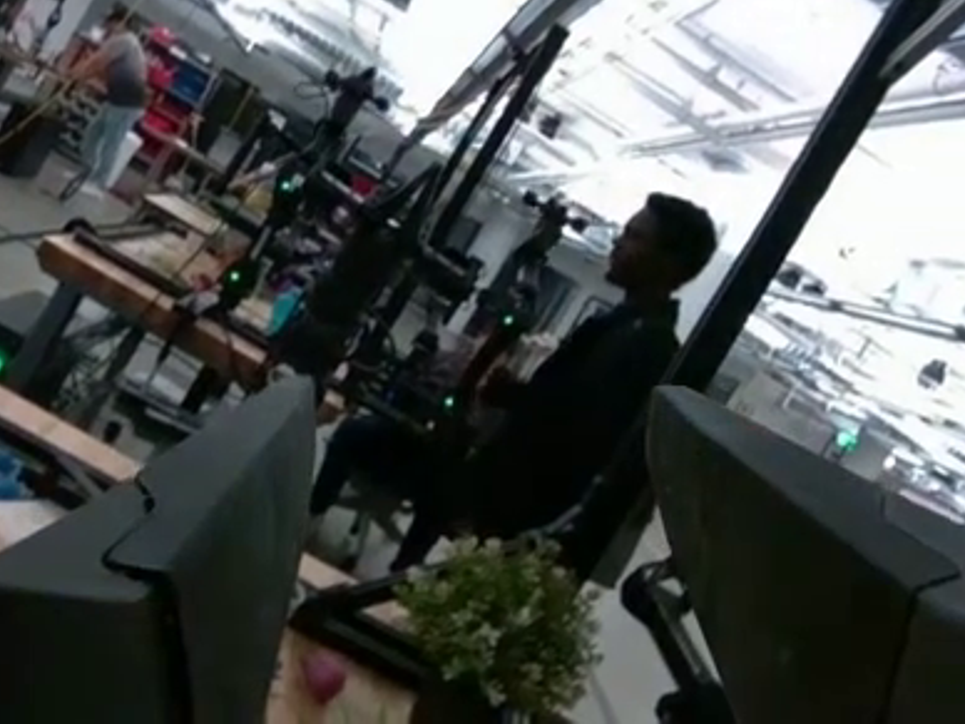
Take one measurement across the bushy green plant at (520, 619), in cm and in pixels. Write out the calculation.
True span ≈ 15.0 cm
Edge pixels: (446, 675), (573, 579)
Apparent span = √((573 − 446)² + (675 − 579)²) = 159 px
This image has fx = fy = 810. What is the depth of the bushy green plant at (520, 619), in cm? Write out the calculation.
Depth = focal length × true span ÷ apparent span = 810 × 15.0 ÷ 159 = 76.4 cm
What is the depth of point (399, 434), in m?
2.292
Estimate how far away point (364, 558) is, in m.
3.282
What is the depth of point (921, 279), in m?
4.399
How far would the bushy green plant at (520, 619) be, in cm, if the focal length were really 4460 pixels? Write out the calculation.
Depth = focal length × true span ÷ apparent span = 4460 × 15.0 ÷ 159 = 420.8 cm
